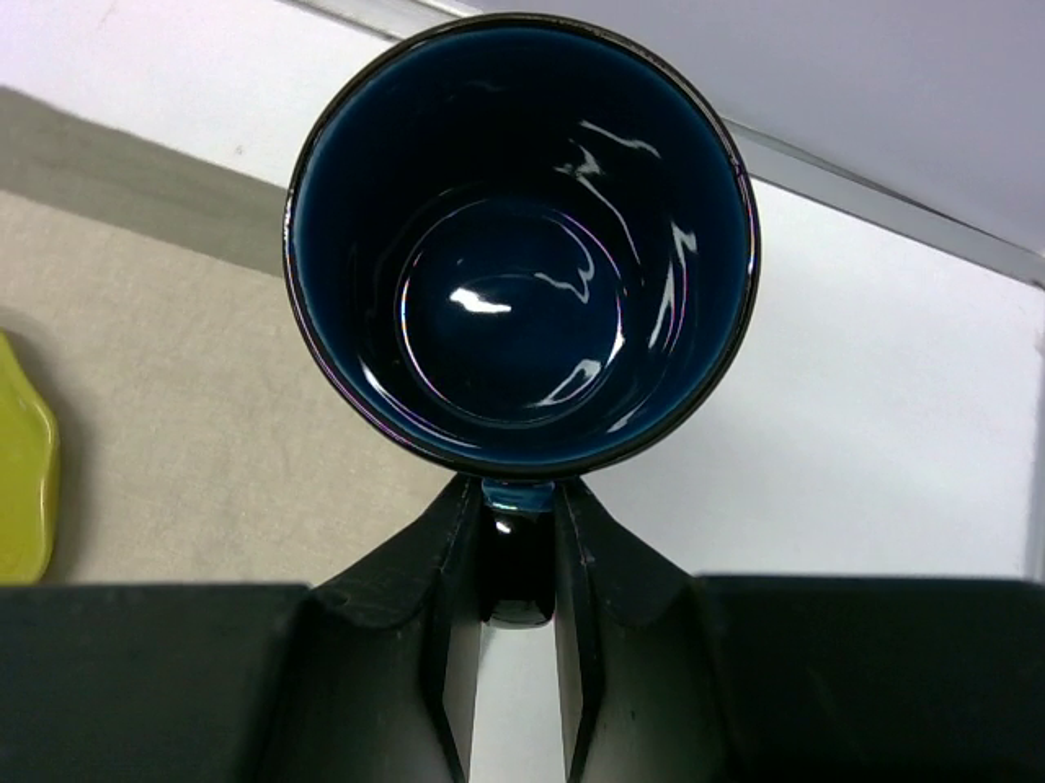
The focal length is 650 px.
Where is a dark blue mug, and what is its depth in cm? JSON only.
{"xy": [520, 232], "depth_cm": 16.1}
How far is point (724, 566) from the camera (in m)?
0.297
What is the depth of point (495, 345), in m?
0.159
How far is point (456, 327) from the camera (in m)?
0.159
